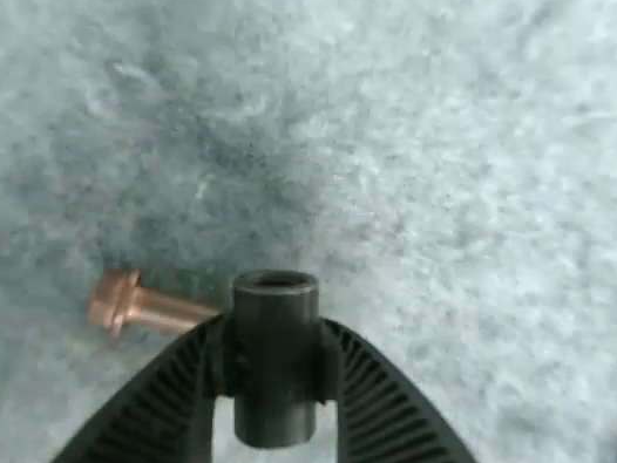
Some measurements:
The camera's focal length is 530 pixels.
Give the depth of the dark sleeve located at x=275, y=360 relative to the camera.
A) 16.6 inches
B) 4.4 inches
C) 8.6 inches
B) 4.4 inches
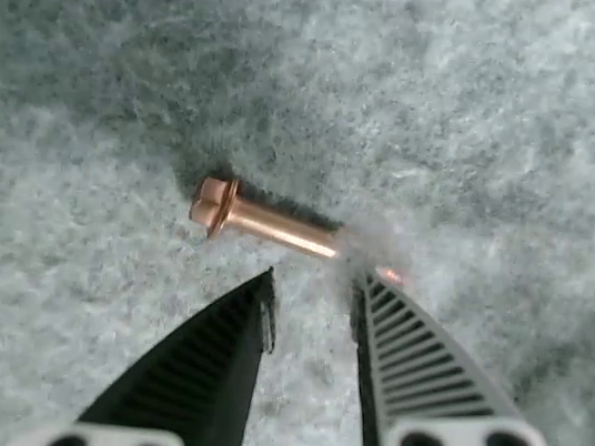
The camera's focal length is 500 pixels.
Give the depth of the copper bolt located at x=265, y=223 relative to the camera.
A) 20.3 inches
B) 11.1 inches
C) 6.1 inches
C) 6.1 inches
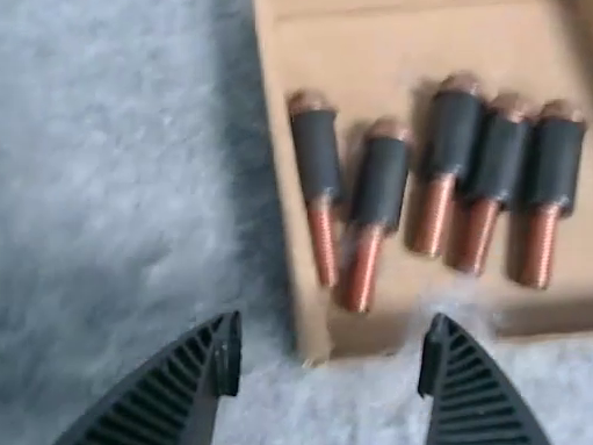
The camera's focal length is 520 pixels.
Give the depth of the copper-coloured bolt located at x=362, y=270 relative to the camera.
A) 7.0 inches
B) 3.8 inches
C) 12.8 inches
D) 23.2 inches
A) 7.0 inches
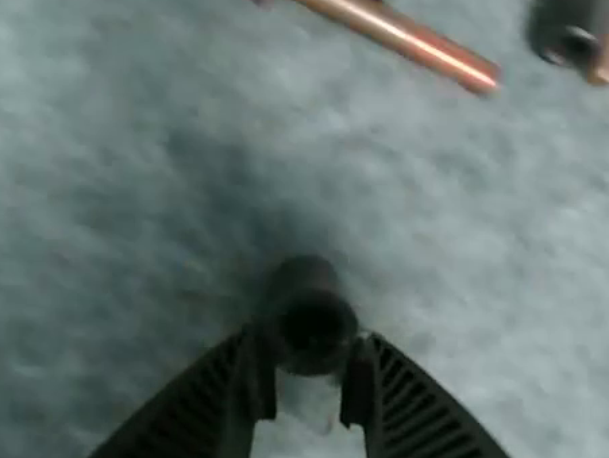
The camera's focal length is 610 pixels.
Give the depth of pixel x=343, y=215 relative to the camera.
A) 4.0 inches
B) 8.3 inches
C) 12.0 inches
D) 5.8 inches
D) 5.8 inches
